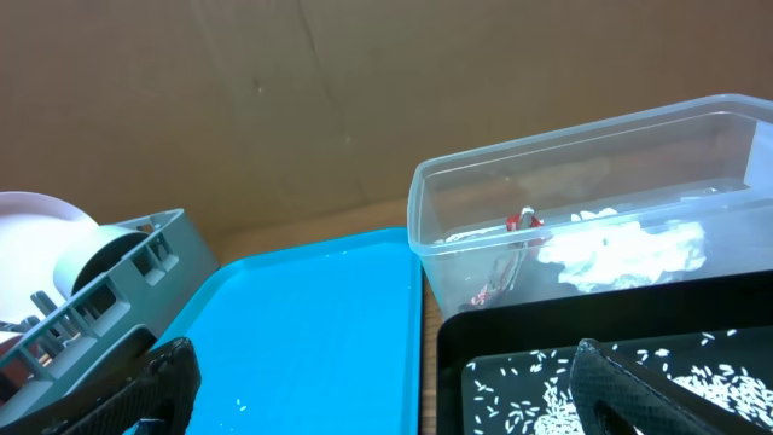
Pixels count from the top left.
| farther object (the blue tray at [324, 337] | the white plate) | The white plate |
